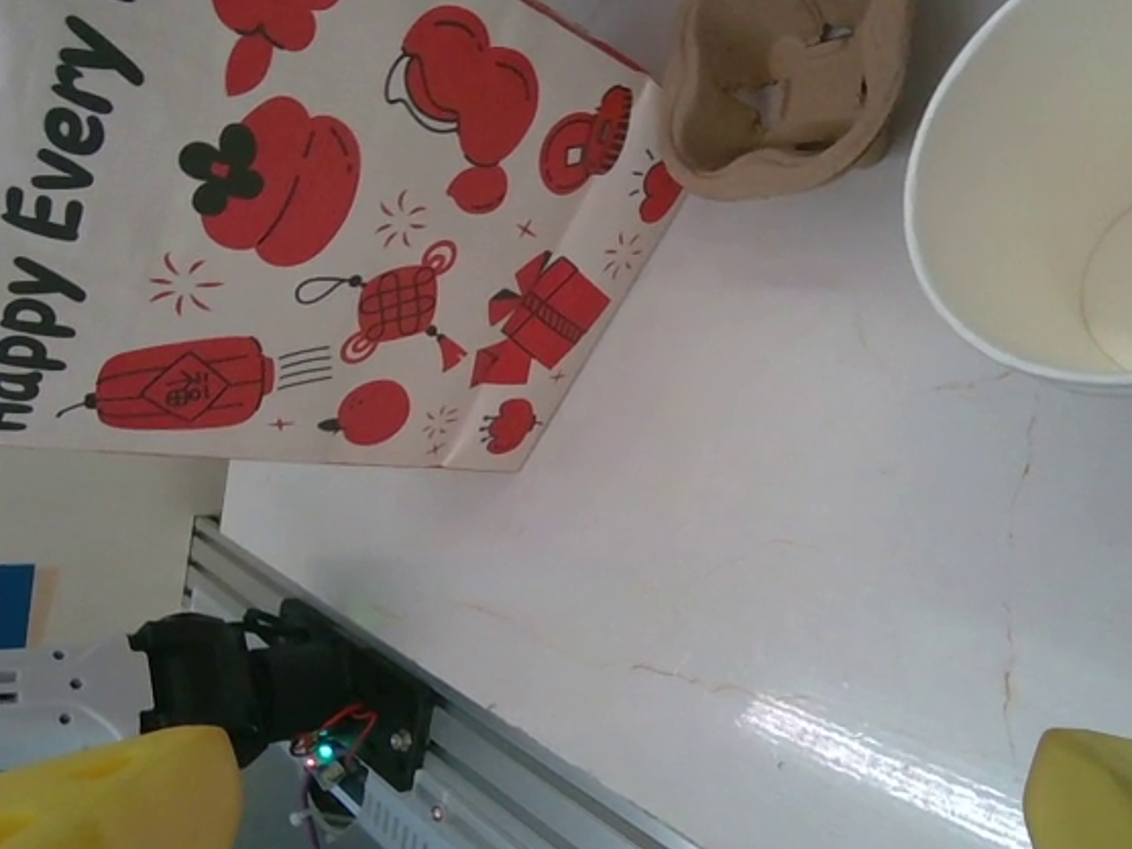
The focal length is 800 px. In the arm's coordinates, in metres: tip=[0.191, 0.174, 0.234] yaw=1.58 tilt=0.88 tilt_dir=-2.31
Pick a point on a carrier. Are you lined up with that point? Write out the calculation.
Carrier: at (778, 86)
Spot straight below the gripper: (1080, 633)
Offset right in the image ≈ -0.103 m
Offset up in the image ≈ 0.224 m
Image right, in the arm's axes = (cos(yaw), sin(yaw)) = (cos(1.58), sin(1.58)) = (-0.009, 1.000)
Image up, in the arm's axes = (-sin(yaw), cos(yaw)) = (-1.000, -0.009)
Move = offset right · image right + offset up · image up = -0.103 · (-0.009, 1.000) + 0.224 · (-1.000, -0.009) = (-0.223, -0.105) m
New position = tip + move = (0.191, 0.174) + (-0.223, -0.105) = (-0.032, 0.069) m
Length of the move = √((-0.223)² + (-0.105)²) = 0.246 m
Lined up (within 0.02 m)? 0.246 ≥ 0.02, so no
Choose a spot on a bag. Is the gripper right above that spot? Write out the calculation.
Bag: at (322, 239)
Spot straight below the gripper: (1080, 633)
Offset right in the image ≈ -0.200 m
Offset up in the image ≈ 0.136 m
Image right, in the arm's axes = (cos(yaw), sin(yaw)) = (cos(1.58), sin(1.58)) = (-0.009, 1.000)
Image up, in the arm's axes = (-sin(yaw), cos(yaw)) = (-1.000, -0.009)
Move = offset right · image right + offset up · image up = -0.200 · (-0.009, 1.000) + 0.136 · (-1.000, -0.009) = (-0.134, -0.201) m
New position = tip + move = (0.191, 0.174) + (-0.134, -0.201) = (0.057, -0.027) m
Length of the move = √((-0.134)² + (-0.201)²) = 0.242 m
Lined up (within 0.02 m)? 0.242 ≥ 0.02, so no
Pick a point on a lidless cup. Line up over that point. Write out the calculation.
Lidless cup: at (1114, 198)
Spot straight below the gripper: (1080, 633)
Offset right in the image ≈ 0.021 m
Offset up in the image ≈ 0.129 m
Image right, in the arm's axes = (cos(yaw), sin(yaw)) = (cos(1.58), sin(1.58)) = (-0.009, 1.000)
Image up, in the arm's axes = (-sin(yaw), cos(yaw)) = (-1.000, -0.009)
Move = offset right · image right + offset up · image up = 0.021 · (-0.009, 1.000) + 0.129 · (-1.000, -0.009) = (-0.129, 0.020) m
New position = tip + move = (0.191, 0.174) + (-0.129, 0.020) = (0.062, 0.194) m
Length of the move = √((-0.129)² + 0.020²) = 0.131 m
Lined up to begin with (within 0.02 m)? 0.131 ≥ 0.02, so no
